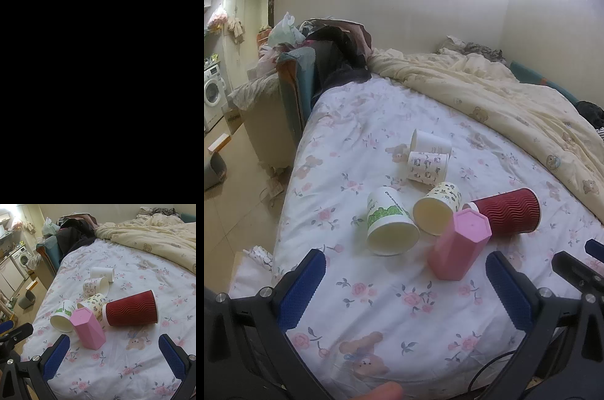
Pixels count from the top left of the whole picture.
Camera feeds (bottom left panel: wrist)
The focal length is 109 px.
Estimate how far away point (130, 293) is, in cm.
36.5
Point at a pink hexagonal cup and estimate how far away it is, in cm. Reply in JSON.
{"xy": [88, 329], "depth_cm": 21.0}
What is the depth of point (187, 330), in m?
0.226
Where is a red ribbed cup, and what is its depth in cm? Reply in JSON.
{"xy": [131, 308], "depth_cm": 24.1}
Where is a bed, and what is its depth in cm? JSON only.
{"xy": [136, 377], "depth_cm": 18.4}
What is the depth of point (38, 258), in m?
0.699
